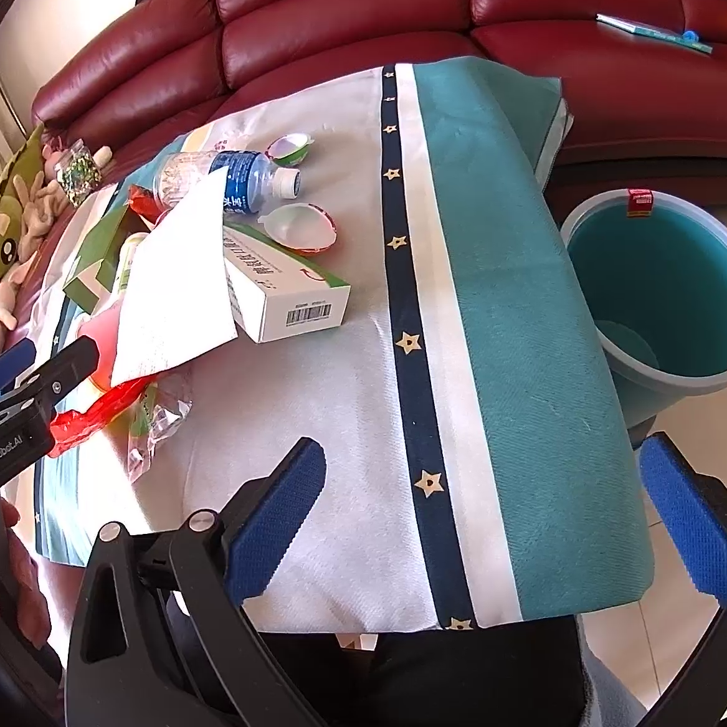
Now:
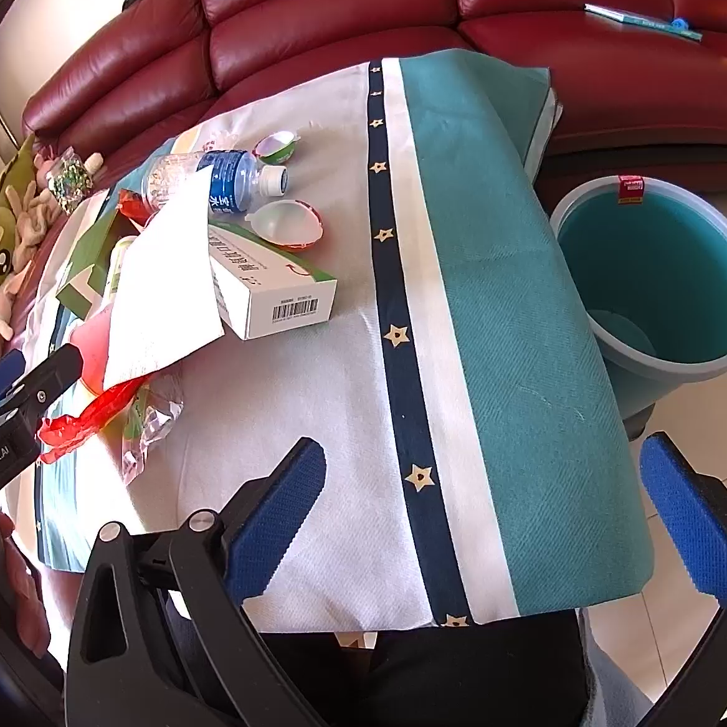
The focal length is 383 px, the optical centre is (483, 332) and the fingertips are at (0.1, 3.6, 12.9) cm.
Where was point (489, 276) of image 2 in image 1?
[502, 285]
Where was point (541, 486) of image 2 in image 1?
[549, 493]
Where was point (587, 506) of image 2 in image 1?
[592, 514]
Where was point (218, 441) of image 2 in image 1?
[227, 441]
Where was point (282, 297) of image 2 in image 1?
[297, 301]
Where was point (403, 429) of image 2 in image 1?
[413, 434]
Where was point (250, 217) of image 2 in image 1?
[263, 219]
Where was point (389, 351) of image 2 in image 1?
[400, 357]
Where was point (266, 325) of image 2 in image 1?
[280, 328]
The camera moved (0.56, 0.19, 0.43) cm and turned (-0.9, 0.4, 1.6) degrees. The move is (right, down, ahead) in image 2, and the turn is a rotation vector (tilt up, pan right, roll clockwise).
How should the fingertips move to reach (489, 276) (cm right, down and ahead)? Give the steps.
Same point in image 1: (502, 285)
Lens distortion: small
Without the rotation = (502, 285) rotated by (0.9, -0.4, -1.6) degrees = (498, 278)
Shift in x = 498 - 489 = 9 px, too small to triangulate
Depth ~ 25.3 cm
Right of the camera = (x - centre x) * depth / focal length = (489 - 483) * 25.3 / 383 = 0.4 cm
Down from the camera = (y - centre y) * depth / focal length = (276 - 332) * 25.3 / 383 = -3.7 cm
From the fingertips = (right, down, depth) - fingertips = (0.4, -3.7, 25.3) - (0.1, 3.6, 12.9) = (0.3, -7.3, 12.4) cm
Would closing now pinch that exact spot? no
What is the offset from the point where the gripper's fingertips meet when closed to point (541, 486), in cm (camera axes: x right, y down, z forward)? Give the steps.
Same point in image 1: (549, 493)
Lens distortion: small
Without the rotation = (549, 493) rotated by (0.9, -0.4, -1.6) degrees = (550, 484)
Shift in x = 550 - 541 = 9 px, too small to triangulate
Depth ~ 19.1 cm
Right of the camera ~ 3.1 cm
Down from the camera ~ 8.2 cm
From the fingertips = (right, down, depth) - fingertips = (3.1, 8.2, 19.1) - (0.1, 3.6, 12.9) = (3.0, 4.6, 6.2) cm
Would closing now pinch that exact spot? no
